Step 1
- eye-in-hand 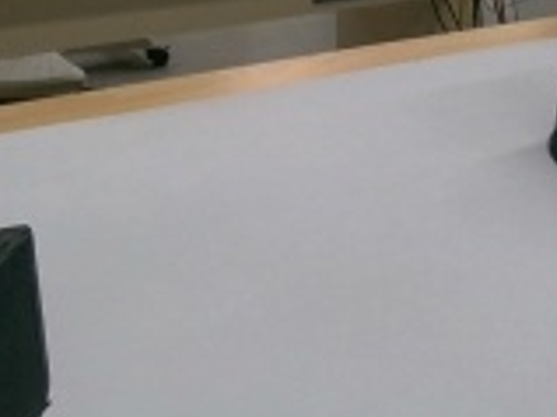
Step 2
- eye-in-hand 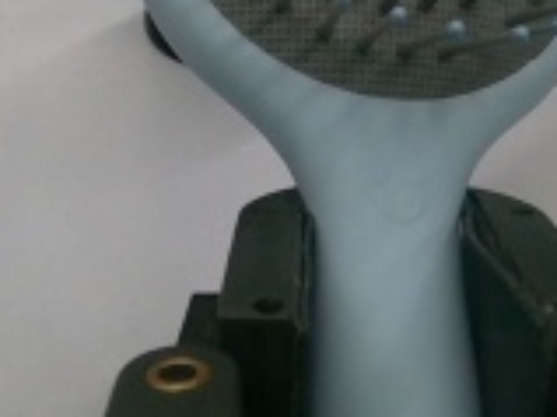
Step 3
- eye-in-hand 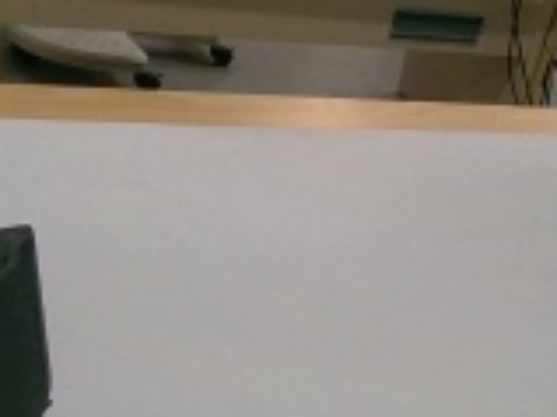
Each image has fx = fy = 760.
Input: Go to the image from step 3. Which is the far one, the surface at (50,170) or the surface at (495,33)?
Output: The surface at (495,33)
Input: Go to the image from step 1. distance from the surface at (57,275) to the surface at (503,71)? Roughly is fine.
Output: 32 cm
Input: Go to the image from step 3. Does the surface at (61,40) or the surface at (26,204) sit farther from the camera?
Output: The surface at (61,40)
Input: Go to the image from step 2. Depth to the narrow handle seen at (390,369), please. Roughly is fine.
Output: 9 cm
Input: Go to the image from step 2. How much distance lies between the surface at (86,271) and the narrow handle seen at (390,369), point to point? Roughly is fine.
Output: 15 cm
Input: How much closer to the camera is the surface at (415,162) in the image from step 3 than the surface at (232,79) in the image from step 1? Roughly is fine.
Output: 12 cm
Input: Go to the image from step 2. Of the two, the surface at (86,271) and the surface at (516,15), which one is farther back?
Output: The surface at (86,271)
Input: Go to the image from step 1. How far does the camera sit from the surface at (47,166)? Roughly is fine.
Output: 39 cm
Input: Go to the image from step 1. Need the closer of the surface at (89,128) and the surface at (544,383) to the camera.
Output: The surface at (544,383)
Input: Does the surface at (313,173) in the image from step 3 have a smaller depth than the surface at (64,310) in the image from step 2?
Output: No
